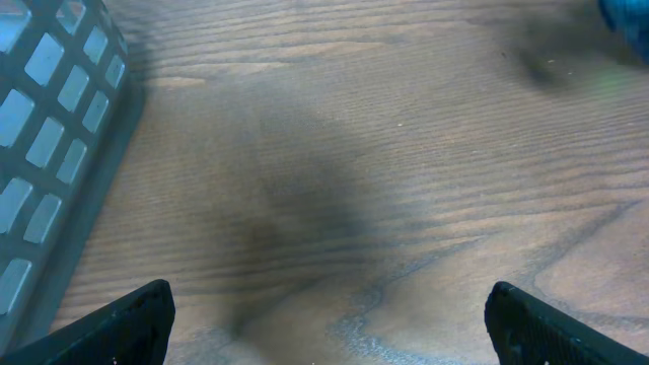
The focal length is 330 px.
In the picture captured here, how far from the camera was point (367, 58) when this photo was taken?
0.284 meters

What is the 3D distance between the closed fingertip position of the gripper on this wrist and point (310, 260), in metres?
0.123

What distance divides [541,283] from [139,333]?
0.721ft

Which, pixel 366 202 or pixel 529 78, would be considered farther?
pixel 529 78

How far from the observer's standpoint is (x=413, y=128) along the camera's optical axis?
25.4 cm

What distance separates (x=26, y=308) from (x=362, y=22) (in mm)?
318

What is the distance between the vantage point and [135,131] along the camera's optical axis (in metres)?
0.264

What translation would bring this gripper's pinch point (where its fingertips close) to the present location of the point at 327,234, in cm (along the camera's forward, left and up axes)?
(12.8, -0.1, -0.1)

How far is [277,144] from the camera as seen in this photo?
0.253 metres

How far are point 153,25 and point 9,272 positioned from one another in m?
0.245

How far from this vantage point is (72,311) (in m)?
0.209

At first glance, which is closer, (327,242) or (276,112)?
(327,242)

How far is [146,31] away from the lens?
0.308 m

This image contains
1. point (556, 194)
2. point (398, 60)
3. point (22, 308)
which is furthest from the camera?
point (398, 60)

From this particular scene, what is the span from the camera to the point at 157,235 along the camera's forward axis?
228mm

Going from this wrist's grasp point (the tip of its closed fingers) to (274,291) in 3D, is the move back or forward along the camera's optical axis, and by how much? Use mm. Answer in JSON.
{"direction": "forward", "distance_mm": 114}

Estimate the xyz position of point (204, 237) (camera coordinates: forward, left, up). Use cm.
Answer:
(22.6, 8.4, -3.7)

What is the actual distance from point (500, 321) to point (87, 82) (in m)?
0.242

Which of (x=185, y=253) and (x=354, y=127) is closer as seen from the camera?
(x=185, y=253)

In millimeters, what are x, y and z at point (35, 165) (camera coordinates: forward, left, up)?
(169, 151, 9)

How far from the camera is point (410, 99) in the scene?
0.868ft

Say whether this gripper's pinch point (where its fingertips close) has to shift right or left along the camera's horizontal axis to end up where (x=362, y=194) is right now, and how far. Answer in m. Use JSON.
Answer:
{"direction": "right", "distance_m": 0.026}

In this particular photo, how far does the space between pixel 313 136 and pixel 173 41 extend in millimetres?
169

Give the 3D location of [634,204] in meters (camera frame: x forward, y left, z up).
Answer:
(0.222, -0.209, -0.014)

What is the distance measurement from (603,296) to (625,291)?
1.4cm

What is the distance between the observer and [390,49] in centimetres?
28.7

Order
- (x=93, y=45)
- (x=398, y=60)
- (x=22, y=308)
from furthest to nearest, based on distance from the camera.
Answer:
1. (x=398, y=60)
2. (x=93, y=45)
3. (x=22, y=308)
